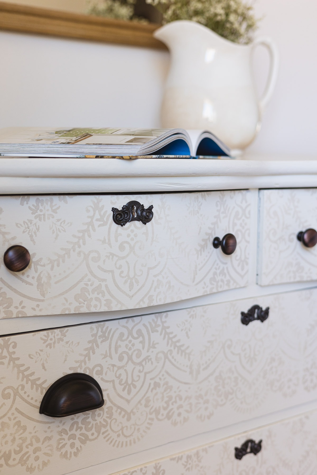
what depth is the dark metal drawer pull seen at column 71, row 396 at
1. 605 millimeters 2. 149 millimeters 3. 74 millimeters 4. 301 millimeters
1
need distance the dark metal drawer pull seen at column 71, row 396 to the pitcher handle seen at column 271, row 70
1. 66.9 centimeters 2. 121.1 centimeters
1
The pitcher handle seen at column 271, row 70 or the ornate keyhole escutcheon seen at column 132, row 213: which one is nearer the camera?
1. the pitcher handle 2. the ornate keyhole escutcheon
2
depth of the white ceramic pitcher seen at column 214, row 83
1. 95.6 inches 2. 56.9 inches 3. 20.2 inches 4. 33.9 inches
4
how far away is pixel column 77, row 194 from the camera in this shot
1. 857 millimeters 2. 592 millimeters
2
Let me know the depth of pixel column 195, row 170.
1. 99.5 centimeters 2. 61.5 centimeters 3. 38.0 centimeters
2
